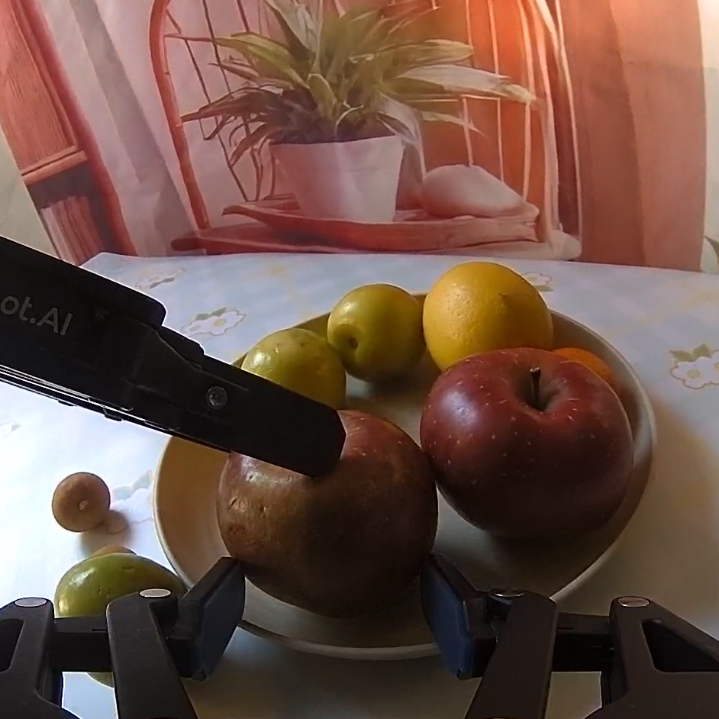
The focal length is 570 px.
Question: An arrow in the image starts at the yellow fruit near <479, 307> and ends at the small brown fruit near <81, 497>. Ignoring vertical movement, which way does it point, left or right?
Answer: left

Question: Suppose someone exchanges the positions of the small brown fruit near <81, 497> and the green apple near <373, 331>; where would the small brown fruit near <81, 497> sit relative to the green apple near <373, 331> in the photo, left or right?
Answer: right

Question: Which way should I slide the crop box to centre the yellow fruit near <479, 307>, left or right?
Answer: right

